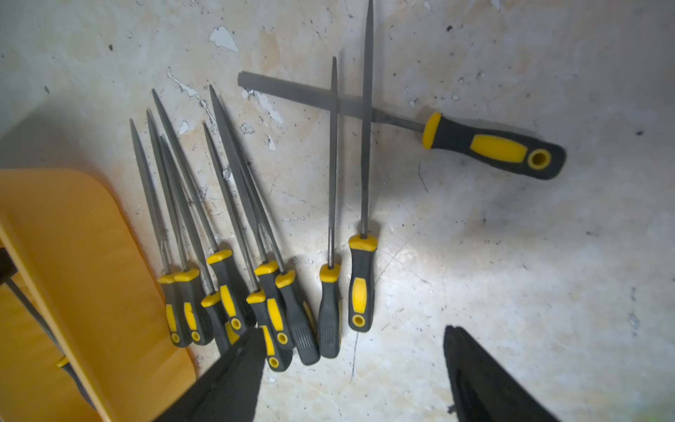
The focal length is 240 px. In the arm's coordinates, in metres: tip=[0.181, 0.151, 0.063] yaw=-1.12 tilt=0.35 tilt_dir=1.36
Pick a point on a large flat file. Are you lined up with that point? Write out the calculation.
Large flat file: at (475, 142)
Going straight down, the gripper lands at: (379, 268)
Gap right in the image ≈ 0.043 m
Gap up in the image ≈ 0.073 m
Image right, in the arm's axes = (cos(yaw), sin(yaw)) = (cos(-1.12), sin(-1.12)) = (0.436, -0.900)
Image up, in the arm's axes = (-sin(yaw), cos(yaw)) = (0.900, 0.436)
Move = gap right × image right + gap up × image up = 0.043 × (0.436, -0.900) + 0.073 × (0.900, 0.436) = (0.084, -0.007) m
Goal = tip + move = (0.181, 0.151) + (0.084, -0.007) = (0.265, 0.144) m
Distance to move = √(0.084² + (-0.007)²) = 0.084 m
Lined up (within 0.02 m)? 0.084 ≥ 0.02, so no
